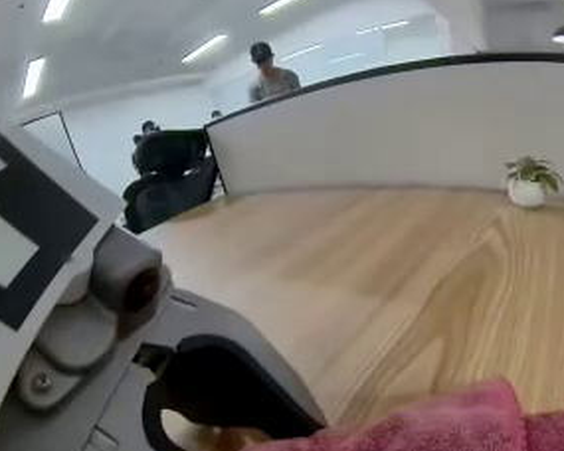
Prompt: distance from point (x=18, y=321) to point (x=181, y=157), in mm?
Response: 1052 mm

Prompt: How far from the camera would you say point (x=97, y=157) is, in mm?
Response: 5100 mm

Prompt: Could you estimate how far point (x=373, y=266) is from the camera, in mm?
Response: 334 mm

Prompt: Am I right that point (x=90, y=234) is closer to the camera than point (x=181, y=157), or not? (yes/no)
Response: yes

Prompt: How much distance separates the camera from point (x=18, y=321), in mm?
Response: 62 mm

